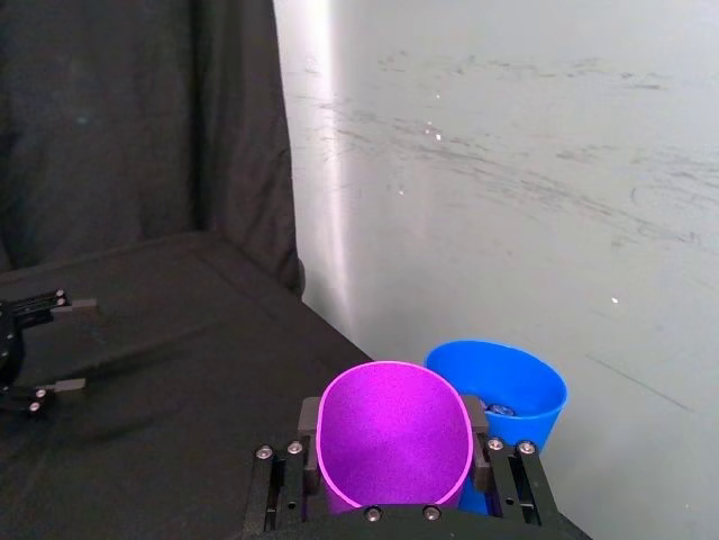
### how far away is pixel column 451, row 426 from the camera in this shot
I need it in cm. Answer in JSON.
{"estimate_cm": 15.9}

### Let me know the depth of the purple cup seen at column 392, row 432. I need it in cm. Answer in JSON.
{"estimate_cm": 17.3}

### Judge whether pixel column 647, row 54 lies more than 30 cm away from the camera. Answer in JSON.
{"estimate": true}

